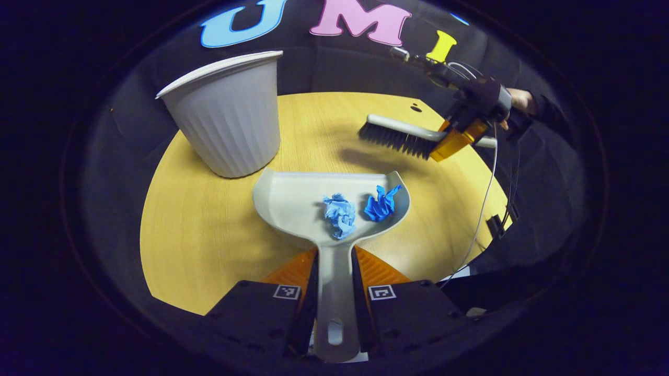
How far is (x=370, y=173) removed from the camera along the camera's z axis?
0.343 meters

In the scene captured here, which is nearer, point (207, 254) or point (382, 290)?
point (382, 290)

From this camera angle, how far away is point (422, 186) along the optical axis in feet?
1.100

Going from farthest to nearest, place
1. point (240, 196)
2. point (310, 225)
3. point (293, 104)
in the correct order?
point (293, 104) → point (240, 196) → point (310, 225)

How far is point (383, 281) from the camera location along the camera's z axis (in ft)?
0.292

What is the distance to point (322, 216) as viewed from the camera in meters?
0.229

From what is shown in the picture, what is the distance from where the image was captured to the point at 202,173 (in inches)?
12.22

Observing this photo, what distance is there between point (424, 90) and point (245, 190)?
3.038 feet

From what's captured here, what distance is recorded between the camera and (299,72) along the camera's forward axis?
0.469m

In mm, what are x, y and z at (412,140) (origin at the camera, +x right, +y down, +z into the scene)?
(134, -101, 252)

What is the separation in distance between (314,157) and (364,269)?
0.984 ft

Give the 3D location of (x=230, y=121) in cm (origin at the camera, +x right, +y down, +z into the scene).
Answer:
(-13.8, -10.6, 17.3)

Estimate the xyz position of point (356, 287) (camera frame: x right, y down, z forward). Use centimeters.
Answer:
(1.4, 6.7, 8.7)

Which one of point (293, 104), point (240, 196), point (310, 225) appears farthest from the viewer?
point (293, 104)

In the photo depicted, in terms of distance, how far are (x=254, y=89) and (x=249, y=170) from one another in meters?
0.176

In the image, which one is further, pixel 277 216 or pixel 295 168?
pixel 295 168

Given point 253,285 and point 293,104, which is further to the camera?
point 293,104

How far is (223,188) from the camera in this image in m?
0.295

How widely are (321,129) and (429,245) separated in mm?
404

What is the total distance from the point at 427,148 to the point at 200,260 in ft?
1.535

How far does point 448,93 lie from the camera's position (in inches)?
24.66

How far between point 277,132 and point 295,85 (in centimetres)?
42.2

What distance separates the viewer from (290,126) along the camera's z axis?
1.398 ft
